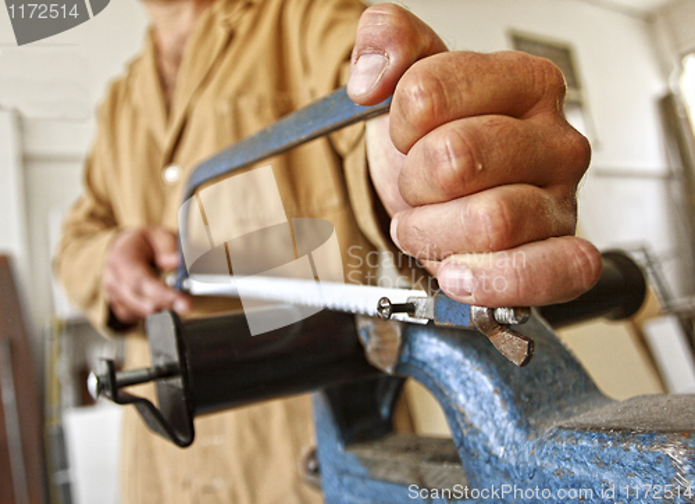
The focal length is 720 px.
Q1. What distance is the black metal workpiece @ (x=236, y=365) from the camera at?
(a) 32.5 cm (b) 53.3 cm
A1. b

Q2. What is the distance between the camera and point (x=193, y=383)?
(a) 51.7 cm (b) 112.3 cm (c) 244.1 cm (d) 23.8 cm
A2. a

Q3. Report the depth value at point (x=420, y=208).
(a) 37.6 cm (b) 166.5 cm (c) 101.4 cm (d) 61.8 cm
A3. a

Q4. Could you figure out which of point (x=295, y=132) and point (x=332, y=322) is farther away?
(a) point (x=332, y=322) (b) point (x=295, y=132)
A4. a

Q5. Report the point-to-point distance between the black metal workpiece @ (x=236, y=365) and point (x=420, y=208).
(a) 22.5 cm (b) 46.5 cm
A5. a

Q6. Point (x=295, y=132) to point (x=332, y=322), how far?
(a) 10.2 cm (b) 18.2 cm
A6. b

